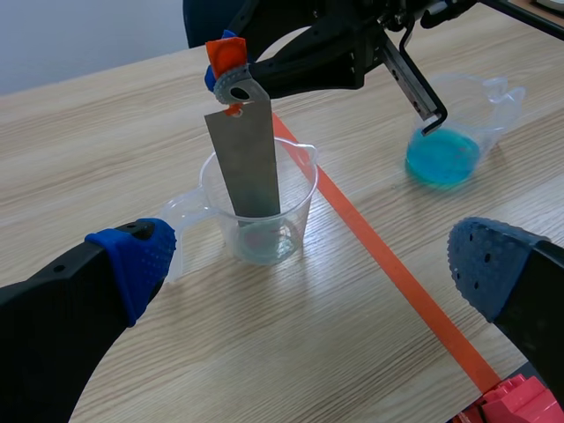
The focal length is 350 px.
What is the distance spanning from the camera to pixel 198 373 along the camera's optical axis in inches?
10.79

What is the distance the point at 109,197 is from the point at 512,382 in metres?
0.409

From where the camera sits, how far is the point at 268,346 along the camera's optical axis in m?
0.286

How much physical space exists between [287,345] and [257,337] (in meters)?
0.026

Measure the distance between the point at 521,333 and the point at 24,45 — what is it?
1.063 m

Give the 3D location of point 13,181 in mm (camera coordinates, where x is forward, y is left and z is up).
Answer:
(402, 318, 43)

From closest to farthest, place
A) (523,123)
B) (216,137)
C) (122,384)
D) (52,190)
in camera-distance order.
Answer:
(216,137) < (122,384) < (52,190) < (523,123)

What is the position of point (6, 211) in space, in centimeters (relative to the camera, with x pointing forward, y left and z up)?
(37.6, 30.5, 0.7)

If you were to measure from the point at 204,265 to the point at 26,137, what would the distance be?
0.324 metres

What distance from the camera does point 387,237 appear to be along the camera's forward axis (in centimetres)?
34.7

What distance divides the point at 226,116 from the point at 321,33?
0.072 meters

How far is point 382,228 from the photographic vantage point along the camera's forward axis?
35.4 cm

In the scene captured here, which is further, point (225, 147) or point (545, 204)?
point (545, 204)

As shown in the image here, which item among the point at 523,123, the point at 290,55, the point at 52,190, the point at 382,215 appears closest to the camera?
the point at 290,55

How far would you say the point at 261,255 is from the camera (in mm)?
317

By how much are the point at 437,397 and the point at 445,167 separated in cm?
22.0

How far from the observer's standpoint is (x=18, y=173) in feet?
1.347

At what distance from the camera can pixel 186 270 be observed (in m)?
0.328

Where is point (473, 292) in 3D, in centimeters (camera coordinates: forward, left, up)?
(9.8, -5.4, -2.1)

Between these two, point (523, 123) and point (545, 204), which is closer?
point (545, 204)

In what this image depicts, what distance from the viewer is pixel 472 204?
37.1 centimetres

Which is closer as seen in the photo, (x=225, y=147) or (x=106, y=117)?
(x=225, y=147)

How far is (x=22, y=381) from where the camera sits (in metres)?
0.061
